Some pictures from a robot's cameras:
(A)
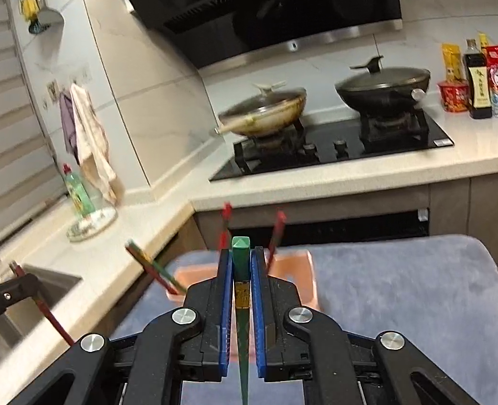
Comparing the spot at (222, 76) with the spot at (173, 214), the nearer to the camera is the spot at (173, 214).
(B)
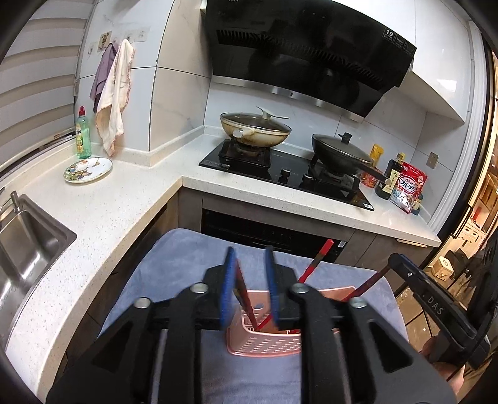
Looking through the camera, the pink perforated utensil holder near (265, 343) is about 21 centimetres away.
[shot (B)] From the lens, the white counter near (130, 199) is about 45 centimetres away.
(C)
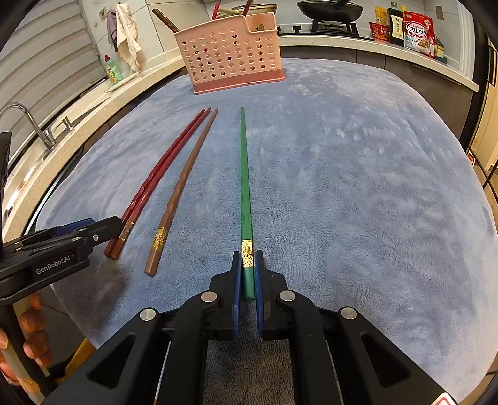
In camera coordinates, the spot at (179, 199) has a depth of 17 centimetres.
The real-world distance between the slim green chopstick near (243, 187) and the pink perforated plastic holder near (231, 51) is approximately 28 centimetres.
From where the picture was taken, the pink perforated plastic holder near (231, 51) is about 28 centimetres away.
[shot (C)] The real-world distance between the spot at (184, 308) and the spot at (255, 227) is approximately 8 centimetres.
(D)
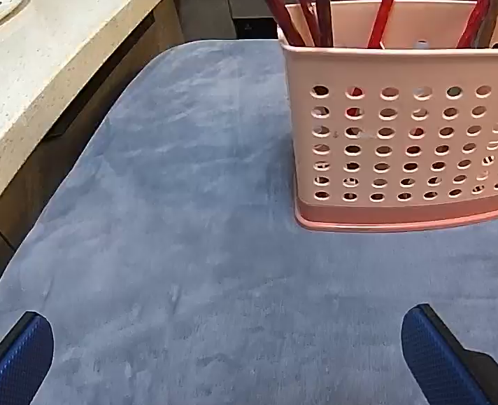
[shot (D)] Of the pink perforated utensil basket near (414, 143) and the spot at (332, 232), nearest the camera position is the pink perforated utensil basket near (414, 143).
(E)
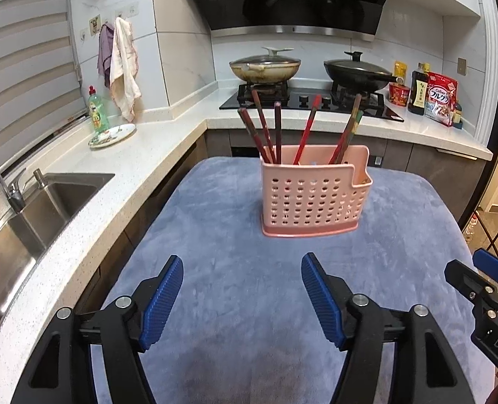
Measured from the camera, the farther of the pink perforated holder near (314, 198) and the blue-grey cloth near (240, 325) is the pink perforated holder.
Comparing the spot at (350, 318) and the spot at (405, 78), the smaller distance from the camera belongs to the spot at (350, 318).
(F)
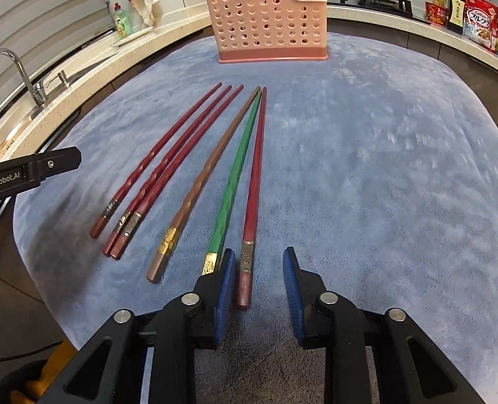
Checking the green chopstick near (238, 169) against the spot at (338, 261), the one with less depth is the spot at (338, 261).
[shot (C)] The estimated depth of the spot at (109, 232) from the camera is 14 centimetres.
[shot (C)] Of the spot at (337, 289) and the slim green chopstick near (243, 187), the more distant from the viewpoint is the slim green chopstick near (243, 187).
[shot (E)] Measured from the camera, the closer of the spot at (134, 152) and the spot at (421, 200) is the spot at (421, 200).
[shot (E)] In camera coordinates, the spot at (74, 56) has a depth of 61 centimetres.
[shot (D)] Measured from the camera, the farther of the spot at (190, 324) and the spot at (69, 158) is the spot at (69, 158).
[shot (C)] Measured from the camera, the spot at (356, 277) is 10 centimetres away.
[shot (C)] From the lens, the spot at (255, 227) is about 14 centimetres away.
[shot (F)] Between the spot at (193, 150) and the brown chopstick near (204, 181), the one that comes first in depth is the brown chopstick near (204, 181).
